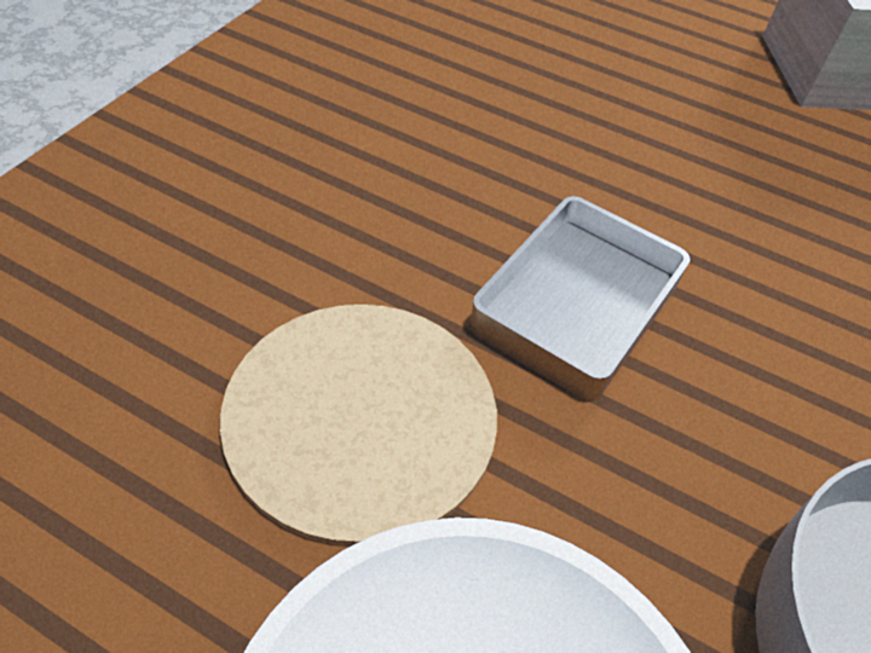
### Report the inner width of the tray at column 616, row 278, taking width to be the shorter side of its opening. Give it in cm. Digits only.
5.3

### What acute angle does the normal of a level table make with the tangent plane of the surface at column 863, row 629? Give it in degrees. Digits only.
90

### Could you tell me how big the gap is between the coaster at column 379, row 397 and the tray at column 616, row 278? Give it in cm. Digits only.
0.9

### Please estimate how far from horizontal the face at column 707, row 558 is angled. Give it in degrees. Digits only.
0

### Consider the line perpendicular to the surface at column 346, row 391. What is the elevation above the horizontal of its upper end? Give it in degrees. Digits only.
90

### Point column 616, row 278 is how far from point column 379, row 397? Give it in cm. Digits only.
11.3

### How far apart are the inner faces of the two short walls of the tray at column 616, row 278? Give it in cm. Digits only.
7.4

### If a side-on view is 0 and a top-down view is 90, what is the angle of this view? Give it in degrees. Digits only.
51

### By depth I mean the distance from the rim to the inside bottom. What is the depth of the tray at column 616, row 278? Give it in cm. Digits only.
1.3

